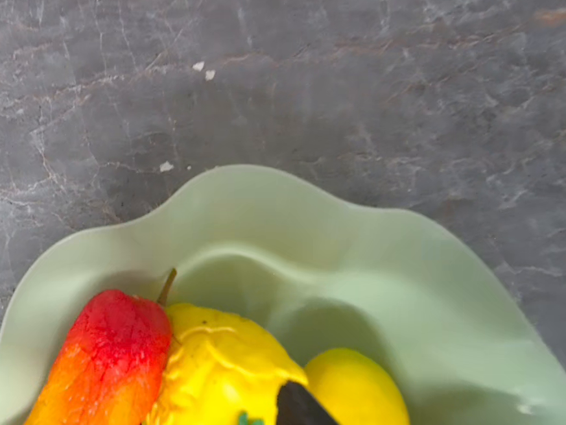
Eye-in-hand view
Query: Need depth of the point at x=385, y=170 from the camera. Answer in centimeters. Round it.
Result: Around 26 centimeters
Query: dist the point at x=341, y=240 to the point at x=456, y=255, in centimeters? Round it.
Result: Around 4 centimeters
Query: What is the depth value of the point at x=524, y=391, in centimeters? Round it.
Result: Around 20 centimeters
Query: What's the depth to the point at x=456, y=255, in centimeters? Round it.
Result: Around 19 centimeters
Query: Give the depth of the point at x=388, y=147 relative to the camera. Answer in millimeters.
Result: Around 257 millimeters
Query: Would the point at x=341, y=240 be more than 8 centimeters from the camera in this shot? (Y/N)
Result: Y
